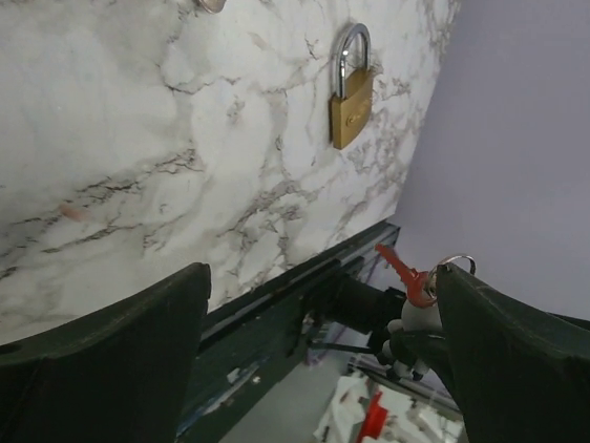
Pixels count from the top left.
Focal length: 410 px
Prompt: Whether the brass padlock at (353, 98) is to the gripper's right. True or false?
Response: true

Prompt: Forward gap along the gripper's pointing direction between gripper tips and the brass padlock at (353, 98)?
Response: 22.3 centimetres

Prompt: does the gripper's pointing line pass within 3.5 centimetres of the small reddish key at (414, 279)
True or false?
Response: false

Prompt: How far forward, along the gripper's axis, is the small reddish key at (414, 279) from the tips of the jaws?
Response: 1.1 centimetres

